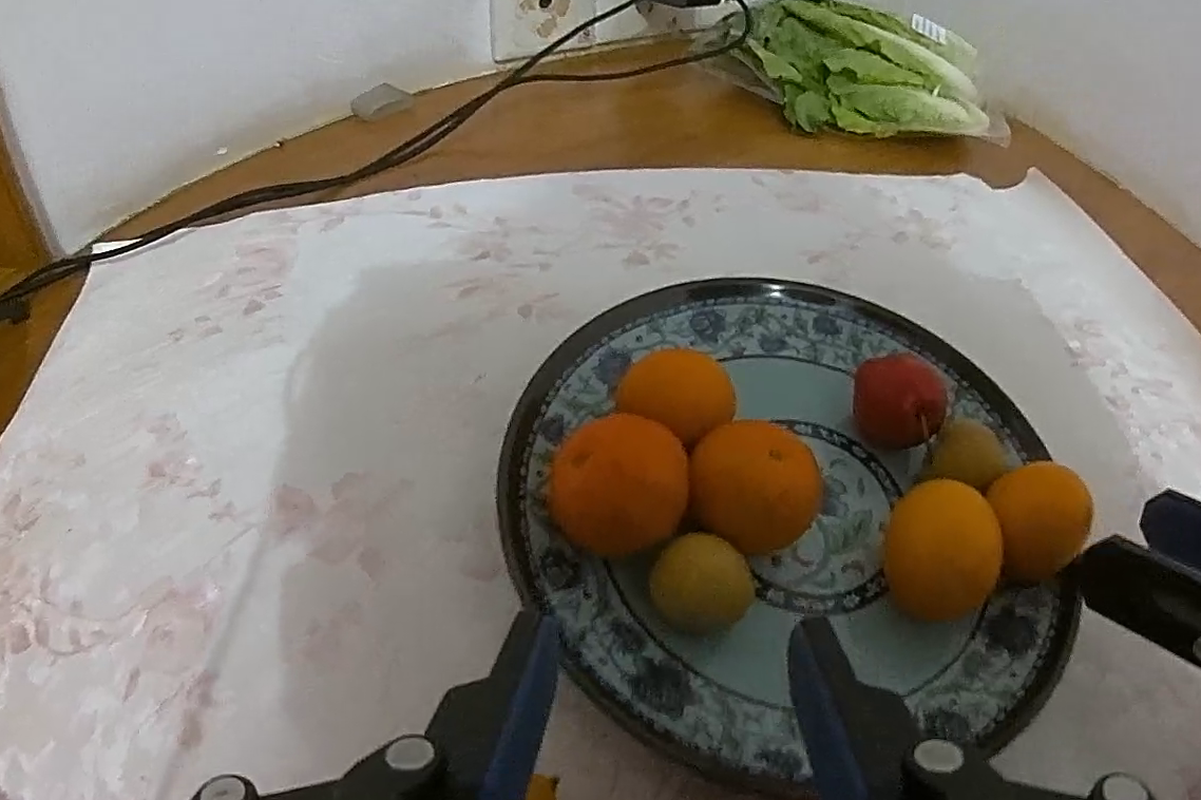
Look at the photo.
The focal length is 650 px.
1. Planning a pinch grasp on the small yellow-green round fruit at [697, 584]: how wide is it?
A. 1.0 inches
B. 2.0 inches
C. 4.4 inches
A
2. Estimate the camera's range to the small yellow-green round fruit at [697, 584].
A. 1.2 inches
B. 5.8 inches
C. 0.5 inches
D. 2.7 inches
B
3. What's the z-distance of the round blue-patterned ceramic plate at [708, 703] from the camera?
A. 3.4 inches
B. 5.7 inches
C. 2.0 inches
B
